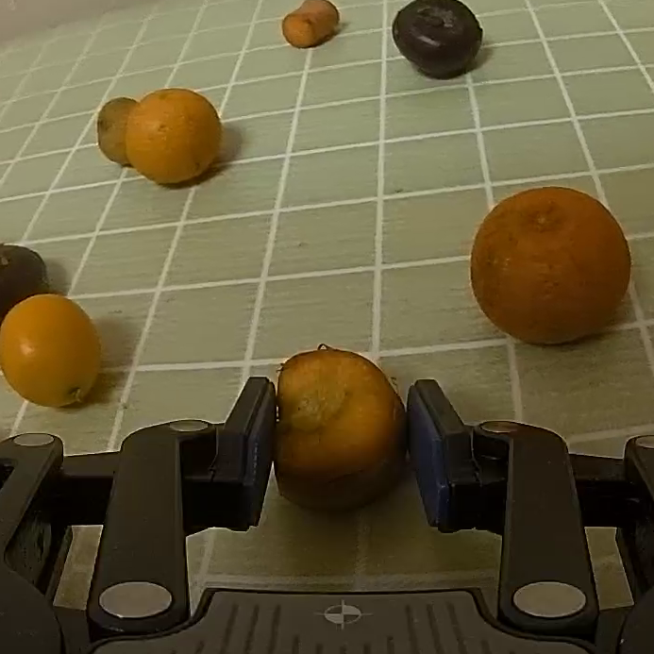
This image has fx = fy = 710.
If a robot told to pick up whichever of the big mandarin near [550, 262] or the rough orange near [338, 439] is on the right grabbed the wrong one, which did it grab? The rough orange.
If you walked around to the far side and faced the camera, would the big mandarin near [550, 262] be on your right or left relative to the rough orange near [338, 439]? Left.
